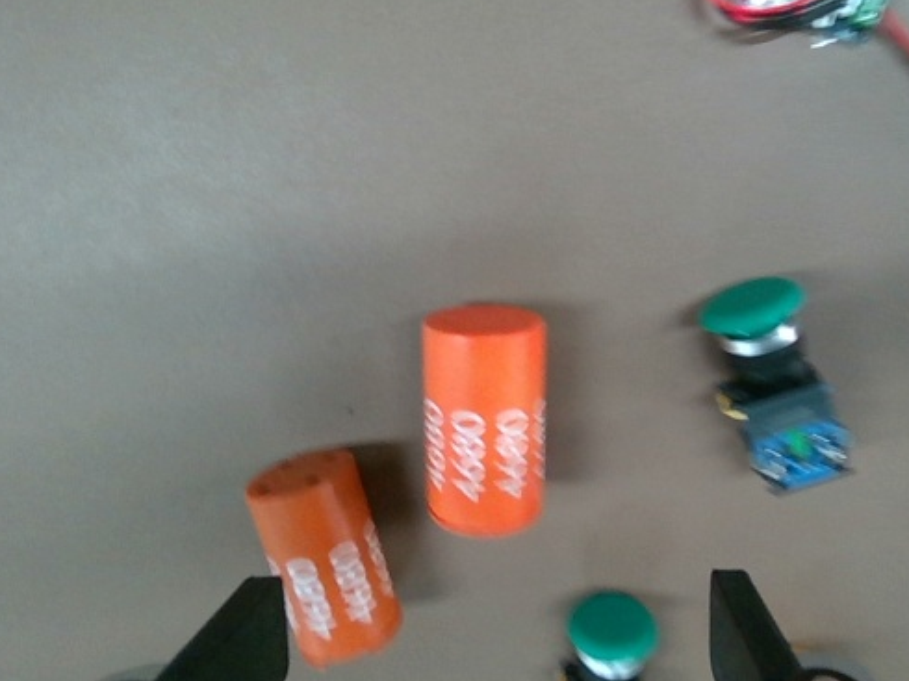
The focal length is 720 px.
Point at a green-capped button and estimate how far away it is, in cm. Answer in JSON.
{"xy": [746, 310], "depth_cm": 26.3}
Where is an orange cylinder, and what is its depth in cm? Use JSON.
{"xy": [481, 347], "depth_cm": 25.7}
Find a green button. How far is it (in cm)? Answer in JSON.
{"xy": [613, 626], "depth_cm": 30.9}
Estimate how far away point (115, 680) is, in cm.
35.3
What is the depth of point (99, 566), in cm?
33.8
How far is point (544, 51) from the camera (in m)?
0.268
